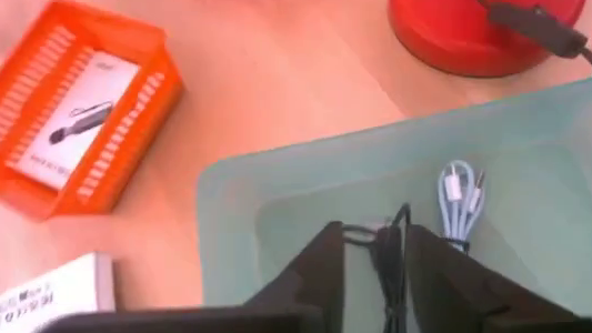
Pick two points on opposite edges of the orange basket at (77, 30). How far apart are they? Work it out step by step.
Actual size ≈ 15.0 cm
Edges: (14, 205), (126, 18)
Apparent size = √((126 - 14)² + (205 - 18)²) = 218 px
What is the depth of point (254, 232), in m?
0.258
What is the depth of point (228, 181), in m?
0.212
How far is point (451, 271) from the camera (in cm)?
7.5
